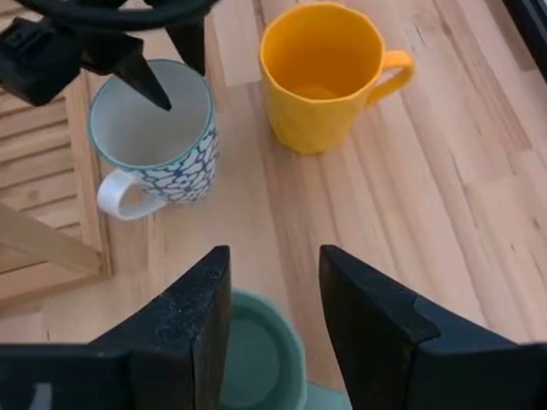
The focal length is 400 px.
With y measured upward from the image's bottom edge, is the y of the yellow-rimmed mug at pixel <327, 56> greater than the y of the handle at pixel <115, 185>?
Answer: Yes.
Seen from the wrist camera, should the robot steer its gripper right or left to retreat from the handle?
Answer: Right.
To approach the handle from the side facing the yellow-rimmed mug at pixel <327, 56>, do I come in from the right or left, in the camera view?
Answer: Right.
